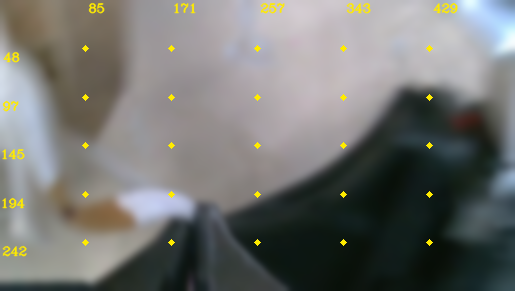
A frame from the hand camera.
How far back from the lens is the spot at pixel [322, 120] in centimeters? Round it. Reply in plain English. 26 cm, roughly.
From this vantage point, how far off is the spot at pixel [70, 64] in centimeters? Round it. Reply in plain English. The depth is 19 cm.
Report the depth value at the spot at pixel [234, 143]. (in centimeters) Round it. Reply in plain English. Its depth is about 23 cm.
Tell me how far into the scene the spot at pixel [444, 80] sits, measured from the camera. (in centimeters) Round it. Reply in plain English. Depth: 30 cm.
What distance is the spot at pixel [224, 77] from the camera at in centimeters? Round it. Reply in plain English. Its depth is about 23 cm.
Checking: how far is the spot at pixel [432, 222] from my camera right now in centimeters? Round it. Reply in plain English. 12 cm.
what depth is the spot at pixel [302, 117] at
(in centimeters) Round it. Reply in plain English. Estimated at 25 cm.
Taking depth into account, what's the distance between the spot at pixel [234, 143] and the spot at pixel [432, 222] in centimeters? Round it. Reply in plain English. Around 13 cm.
